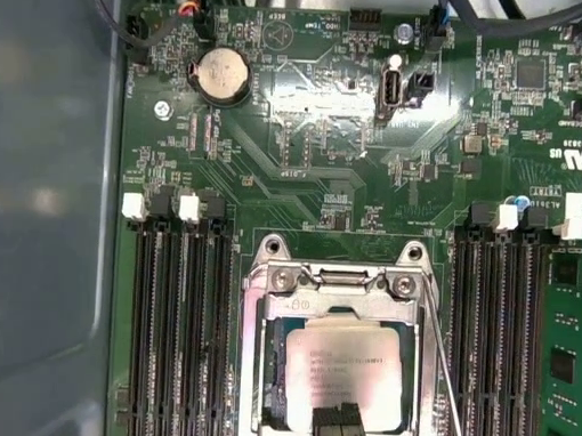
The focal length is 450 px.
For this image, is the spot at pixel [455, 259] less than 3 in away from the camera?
No
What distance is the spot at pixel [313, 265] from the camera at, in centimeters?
Around 17.3 cm
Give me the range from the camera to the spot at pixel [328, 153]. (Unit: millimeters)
Around 181 mm
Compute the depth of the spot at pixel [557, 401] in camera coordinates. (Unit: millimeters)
Around 154 mm
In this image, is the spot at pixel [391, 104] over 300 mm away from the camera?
No
